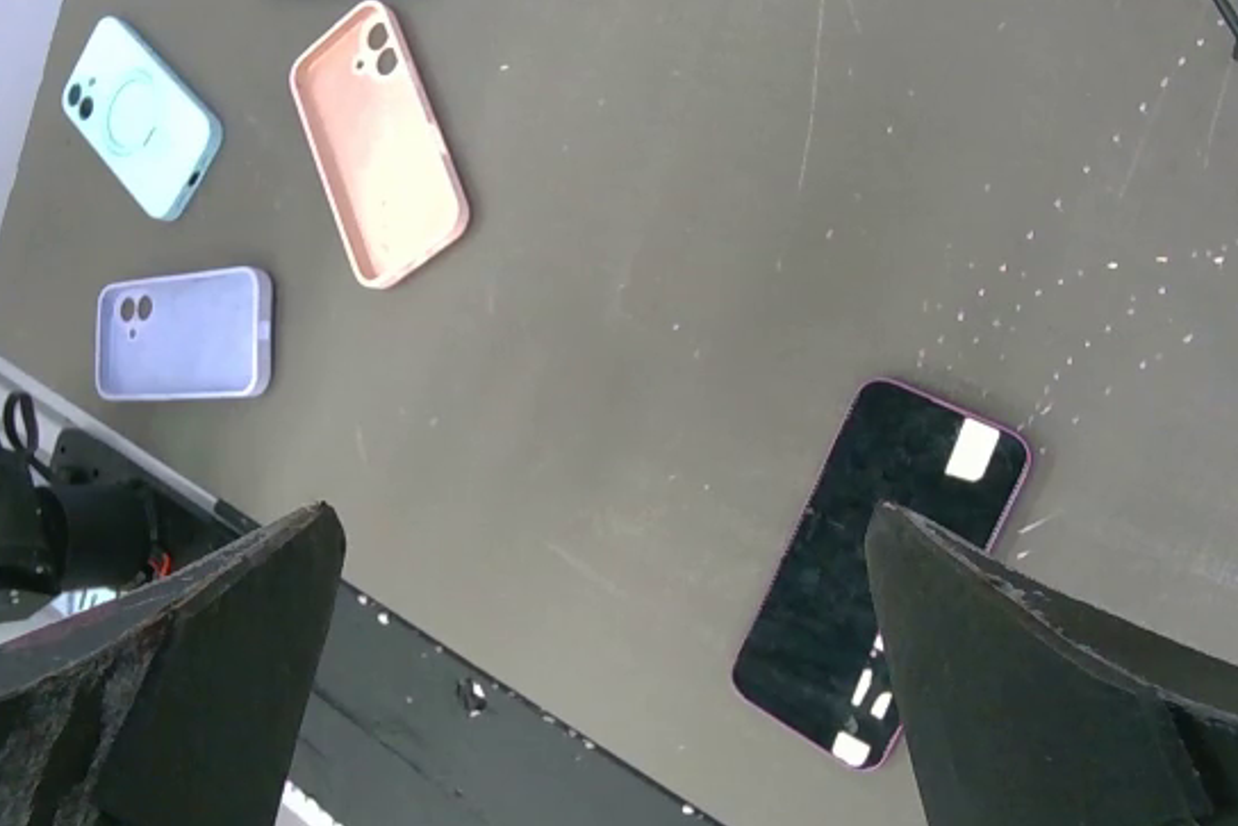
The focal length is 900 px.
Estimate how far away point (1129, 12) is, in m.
0.328
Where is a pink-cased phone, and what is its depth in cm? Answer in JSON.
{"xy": [381, 153], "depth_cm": 48.8}
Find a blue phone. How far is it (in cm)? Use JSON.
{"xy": [128, 103], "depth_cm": 57.6}
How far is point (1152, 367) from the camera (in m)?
0.319
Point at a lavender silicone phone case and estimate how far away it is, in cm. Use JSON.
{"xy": [187, 335], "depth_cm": 54.6}
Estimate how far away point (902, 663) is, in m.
0.132
